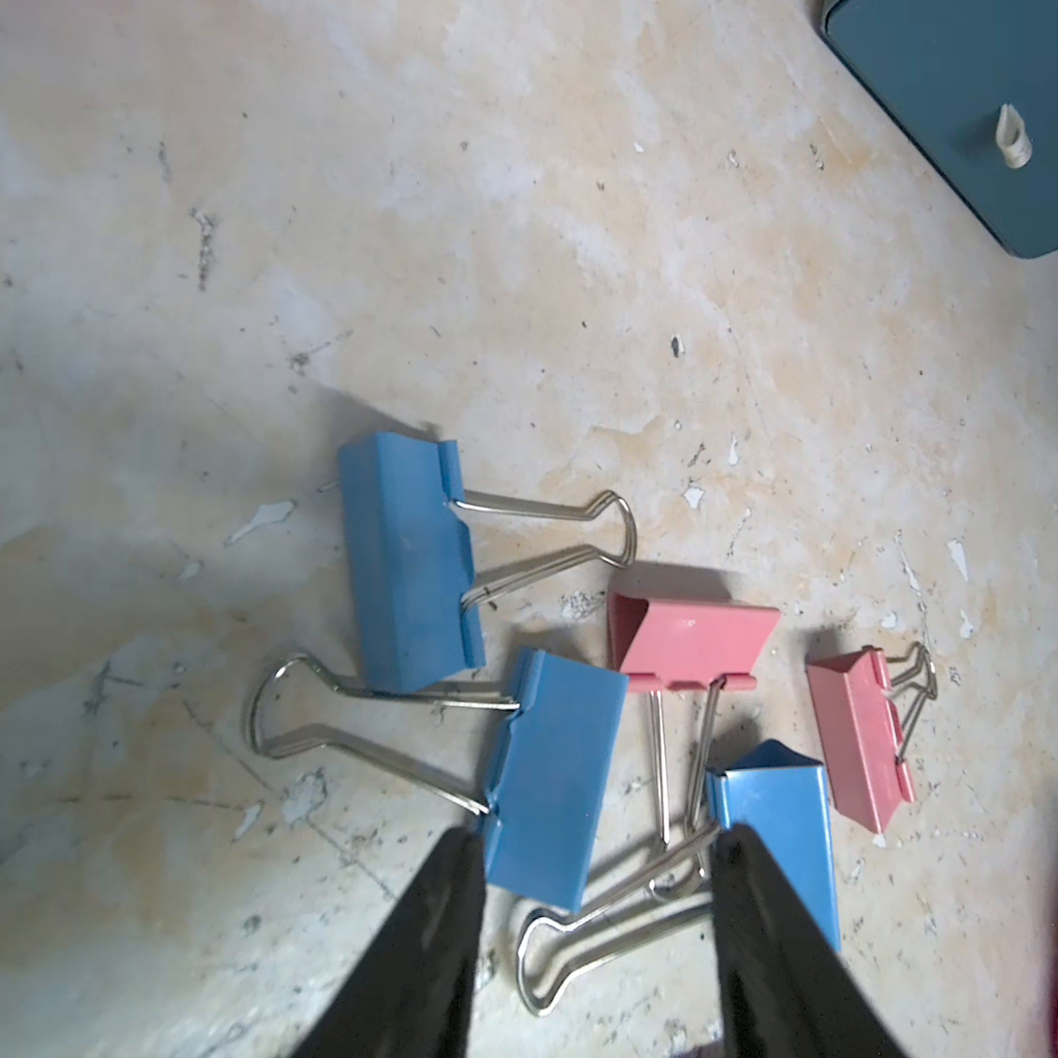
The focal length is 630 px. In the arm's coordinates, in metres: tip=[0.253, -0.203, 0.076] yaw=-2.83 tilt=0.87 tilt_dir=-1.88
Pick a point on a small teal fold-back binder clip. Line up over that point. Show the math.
Small teal fold-back binder clip: pixel (565, 704)
Spot straight below the gripper: (455, 779)
Error right in the picture ≈ 0.023 m
Error up in the picture ≈ 0.015 m
Picture right, in the arm's axes = (cos(yaw), sin(yaw)) = (cos(-2.83), sin(-2.83)) = (-0.952, -0.307)
Picture up, in the arm's axes = (-sin(yaw), cos(yaw)) = (0.307, -0.952)
Move = error right * picture right + error up * picture up = 0.023 * (-0.952, -0.307) + 0.015 * (0.307, -0.952) = (-0.017, -0.021) m
Goal = tip + move = (0.253, -0.203) + (-0.017, -0.021) = (0.236, -0.224) m
Length of the move = sqrt((-0.017)^2 + (-0.021)^2) = 0.027 m
Lined up already (within 0.02 m)? 0.027 >= 0.02, so no
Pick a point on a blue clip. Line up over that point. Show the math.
Blue clip: pixel (771, 794)
Spot straight below the gripper: (455, 779)
Error right in the picture ≈ 0.089 m
Error up in the picture ≈ -0.012 m
Picture right, in the arm's axes = (cos(yaw), sin(yaw)) = (cos(-2.83), sin(-2.83)) = (-0.952, -0.307)
Picture up, in the arm's axes = (-sin(yaw), cos(yaw)) = (0.307, -0.952)
Move = error right * picture right + error up * picture up = 0.089 * (-0.952, -0.307) + (-0.012) * (0.307, -0.952) = (-0.088, -0.016) m
Goal = tip + move = (0.253, -0.203) + (-0.088, -0.016) = (0.165, -0.219) m
Length of the move = sqrt((-0.088)^2 + (-0.016)^2) = 0.089 m
Lined up already (within 0.02 m)? 0.089 >= 0.02, so no
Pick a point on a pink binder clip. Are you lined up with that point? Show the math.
Pink binder clip: pixel (858, 689)
Spot straight below the gripper: (455, 779)
Error right in the picture ≈ 0.134 m
Error up in the picture ≈ 0.014 m
Picture right, in the arm's axes = (cos(yaw), sin(yaw)) = (cos(-2.83), sin(-2.83)) = (-0.952, -0.307)
Picture up, in the arm's axes = (-sin(yaw), cos(yaw)) = (0.307, -0.952)
Move = error right * picture right + error up * picture up = 0.134 * (-0.952, -0.307) + 0.014 * (0.307, -0.952) = (-0.123, -0.054) m
Goal = tip + move = (0.253, -0.203) + (-0.123, -0.054) = (0.130, -0.257) m
Length of the move = sqrt((-0.123)^2 + (-0.054)^2) = 0.134 m
Lined up (within 0.02 m)? 0.134 >= 0.02, so no
